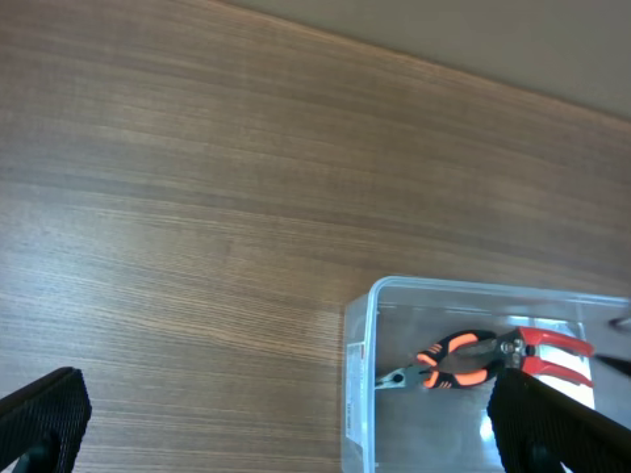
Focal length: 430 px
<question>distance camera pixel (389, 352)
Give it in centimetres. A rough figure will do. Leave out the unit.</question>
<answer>43</answer>
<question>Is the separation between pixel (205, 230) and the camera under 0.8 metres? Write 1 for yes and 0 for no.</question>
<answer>1</answer>
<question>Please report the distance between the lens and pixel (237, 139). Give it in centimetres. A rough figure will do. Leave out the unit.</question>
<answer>45</answer>
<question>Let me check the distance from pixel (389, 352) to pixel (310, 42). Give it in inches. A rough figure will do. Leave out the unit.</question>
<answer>14</answer>
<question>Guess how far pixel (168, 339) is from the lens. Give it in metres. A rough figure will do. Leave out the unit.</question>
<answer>0.39</answer>
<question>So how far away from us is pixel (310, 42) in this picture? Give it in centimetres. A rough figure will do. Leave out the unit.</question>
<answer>51</answer>
